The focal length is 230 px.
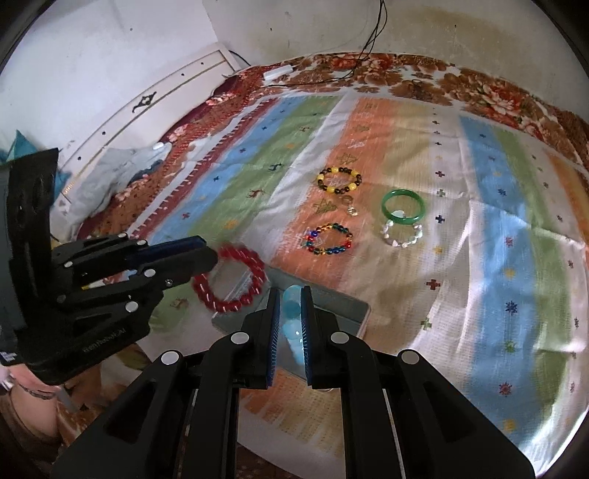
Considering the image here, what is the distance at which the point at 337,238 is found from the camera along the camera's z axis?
33.1 cm

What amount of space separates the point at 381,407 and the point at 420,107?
72.1cm

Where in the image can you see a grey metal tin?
(331, 306)

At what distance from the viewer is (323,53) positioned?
0.80 metres

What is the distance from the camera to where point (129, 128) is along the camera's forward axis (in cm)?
68.3

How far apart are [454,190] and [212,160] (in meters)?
0.57

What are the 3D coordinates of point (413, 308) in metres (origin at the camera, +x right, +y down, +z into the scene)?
(0.145, 0.081, 0.238)

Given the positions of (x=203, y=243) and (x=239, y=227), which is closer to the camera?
(x=203, y=243)

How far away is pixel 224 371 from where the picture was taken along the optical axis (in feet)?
0.20

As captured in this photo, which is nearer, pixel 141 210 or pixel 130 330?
pixel 130 330

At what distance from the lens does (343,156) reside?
0.44m

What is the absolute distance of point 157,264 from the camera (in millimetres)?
116

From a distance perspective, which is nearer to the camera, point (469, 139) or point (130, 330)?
point (130, 330)

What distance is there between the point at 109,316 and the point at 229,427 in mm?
78

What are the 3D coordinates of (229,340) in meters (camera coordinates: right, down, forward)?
(-0.023, 0.036, 0.074)

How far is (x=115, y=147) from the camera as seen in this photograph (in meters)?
0.66

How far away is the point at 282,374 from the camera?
231mm

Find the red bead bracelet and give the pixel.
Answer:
(230, 281)

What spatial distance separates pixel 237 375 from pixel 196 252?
0.09m
